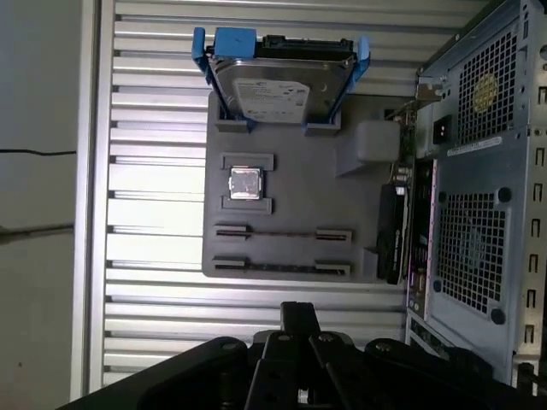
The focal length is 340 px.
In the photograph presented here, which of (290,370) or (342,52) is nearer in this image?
(290,370)

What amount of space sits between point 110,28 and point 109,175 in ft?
0.538

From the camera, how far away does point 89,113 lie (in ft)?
1.221

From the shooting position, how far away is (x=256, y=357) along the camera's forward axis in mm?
107

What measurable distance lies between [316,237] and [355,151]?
0.439ft

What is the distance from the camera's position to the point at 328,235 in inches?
13.92

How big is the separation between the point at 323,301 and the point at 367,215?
0.107 m

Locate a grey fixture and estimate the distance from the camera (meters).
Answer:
(291, 172), 0.368 meters

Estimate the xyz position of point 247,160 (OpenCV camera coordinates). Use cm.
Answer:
(-2.8, -5.2, 35.9)

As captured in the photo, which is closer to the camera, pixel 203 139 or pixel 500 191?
pixel 500 191

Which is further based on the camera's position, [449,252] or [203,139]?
[203,139]

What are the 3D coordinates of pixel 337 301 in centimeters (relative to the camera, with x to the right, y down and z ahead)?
(7.0, 10.3, 37.8)

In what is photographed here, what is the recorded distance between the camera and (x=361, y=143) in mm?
235

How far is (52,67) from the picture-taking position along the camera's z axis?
1.201 meters

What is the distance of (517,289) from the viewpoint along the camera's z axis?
20.9cm

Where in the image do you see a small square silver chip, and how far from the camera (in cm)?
(246, 184), 35.7 cm

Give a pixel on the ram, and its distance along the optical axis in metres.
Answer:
[283, 267], 0.366 metres

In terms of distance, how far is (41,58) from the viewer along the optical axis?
3.945ft

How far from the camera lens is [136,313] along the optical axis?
379 millimetres

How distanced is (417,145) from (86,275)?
0.398m
